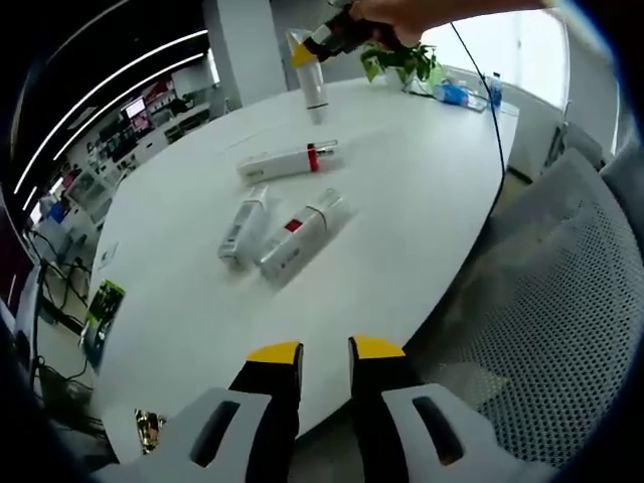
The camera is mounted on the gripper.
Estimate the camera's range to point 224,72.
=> Approximately 1899 mm.
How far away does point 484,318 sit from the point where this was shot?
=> Estimated at 141 mm.
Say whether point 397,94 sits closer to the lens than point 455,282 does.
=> no
